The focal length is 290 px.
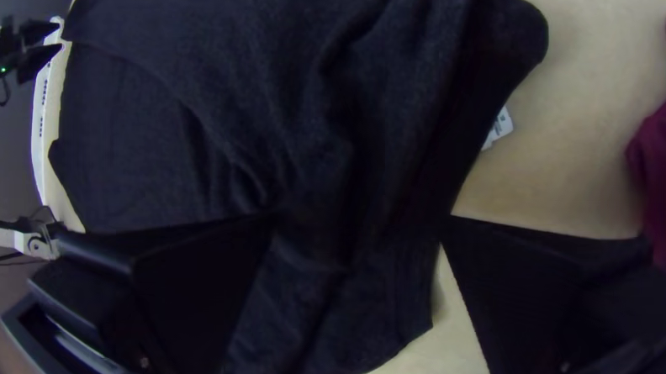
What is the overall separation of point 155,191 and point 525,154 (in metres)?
0.268

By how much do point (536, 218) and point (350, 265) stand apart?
0.311 feet

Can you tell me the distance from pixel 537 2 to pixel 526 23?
4.7 cm

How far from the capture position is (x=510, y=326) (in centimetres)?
6.4

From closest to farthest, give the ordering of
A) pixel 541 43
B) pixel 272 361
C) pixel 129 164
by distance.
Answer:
1. pixel 541 43
2. pixel 272 361
3. pixel 129 164

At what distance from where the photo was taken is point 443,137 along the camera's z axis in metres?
0.107

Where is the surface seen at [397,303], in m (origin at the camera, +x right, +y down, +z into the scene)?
(0.031, 0.060, 0.136)

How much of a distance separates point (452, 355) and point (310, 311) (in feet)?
0.294

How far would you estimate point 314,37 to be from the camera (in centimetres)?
11.1

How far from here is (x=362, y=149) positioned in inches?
4.58

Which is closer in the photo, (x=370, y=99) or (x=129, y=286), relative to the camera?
(x=129, y=286)

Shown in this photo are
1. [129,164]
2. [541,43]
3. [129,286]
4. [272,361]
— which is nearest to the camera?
[129,286]

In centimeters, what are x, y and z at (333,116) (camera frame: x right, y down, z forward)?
(0.0, -2.8, 11.4)

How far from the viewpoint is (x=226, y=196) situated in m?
0.164

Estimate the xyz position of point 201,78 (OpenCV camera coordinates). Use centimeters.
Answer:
(-7.1, -5.5, 13.4)

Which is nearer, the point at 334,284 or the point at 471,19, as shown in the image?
the point at 471,19

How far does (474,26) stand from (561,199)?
0.304ft

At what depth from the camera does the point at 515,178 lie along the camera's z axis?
0.116m

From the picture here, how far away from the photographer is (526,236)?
0.061 meters

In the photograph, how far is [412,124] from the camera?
0.337ft

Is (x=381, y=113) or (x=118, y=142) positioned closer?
(x=381, y=113)

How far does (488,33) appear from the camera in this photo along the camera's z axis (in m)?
0.084

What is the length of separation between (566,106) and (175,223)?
274 millimetres
